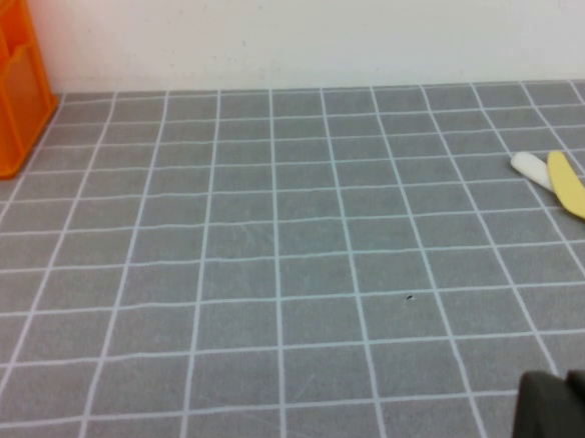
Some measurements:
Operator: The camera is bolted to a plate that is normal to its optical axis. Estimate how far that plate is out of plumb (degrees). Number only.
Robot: 37
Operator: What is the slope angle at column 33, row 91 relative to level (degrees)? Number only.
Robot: 88
